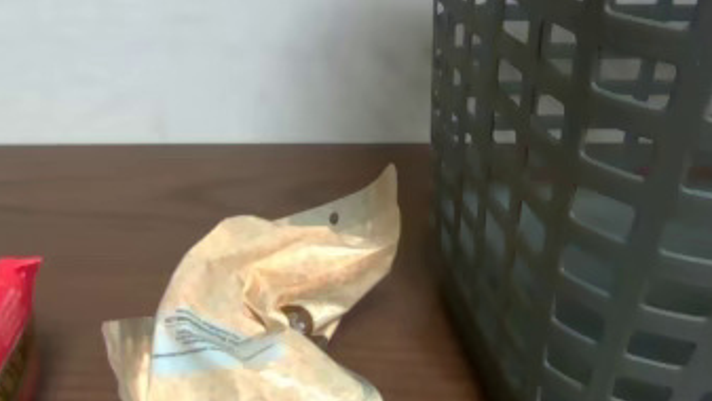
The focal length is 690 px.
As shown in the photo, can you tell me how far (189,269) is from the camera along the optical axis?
34.3 centimetres

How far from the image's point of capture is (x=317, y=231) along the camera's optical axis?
1.252ft

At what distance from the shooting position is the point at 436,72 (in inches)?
15.66

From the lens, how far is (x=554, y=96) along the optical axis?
24.1cm

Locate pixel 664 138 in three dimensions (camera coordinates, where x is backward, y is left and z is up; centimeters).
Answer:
(-20.8, -8.6, 1.7)

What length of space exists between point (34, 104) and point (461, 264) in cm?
41.4

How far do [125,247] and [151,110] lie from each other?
0.607 feet

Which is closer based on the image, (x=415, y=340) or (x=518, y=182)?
(x=518, y=182)

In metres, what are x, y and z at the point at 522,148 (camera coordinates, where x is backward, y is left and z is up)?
(-0.274, -0.062, 0.019)

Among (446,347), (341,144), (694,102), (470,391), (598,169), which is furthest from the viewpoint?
(341,144)

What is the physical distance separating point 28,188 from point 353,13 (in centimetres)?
30.3

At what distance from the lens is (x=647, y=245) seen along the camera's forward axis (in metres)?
0.225

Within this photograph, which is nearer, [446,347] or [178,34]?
[446,347]

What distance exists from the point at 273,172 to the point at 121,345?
29.5 centimetres

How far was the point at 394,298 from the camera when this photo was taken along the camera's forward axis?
42.7 centimetres

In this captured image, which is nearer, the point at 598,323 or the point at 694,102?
the point at 694,102

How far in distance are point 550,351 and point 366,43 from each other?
36.9 centimetres

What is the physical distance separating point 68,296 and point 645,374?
0.315 meters

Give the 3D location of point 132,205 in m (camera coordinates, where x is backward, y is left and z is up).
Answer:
(-0.509, 0.172, -0.004)

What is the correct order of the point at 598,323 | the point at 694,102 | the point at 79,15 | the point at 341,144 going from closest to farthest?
the point at 694,102
the point at 598,323
the point at 79,15
the point at 341,144

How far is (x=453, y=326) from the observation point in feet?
1.338

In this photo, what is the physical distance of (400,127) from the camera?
2.101 feet

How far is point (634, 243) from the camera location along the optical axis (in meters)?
0.227
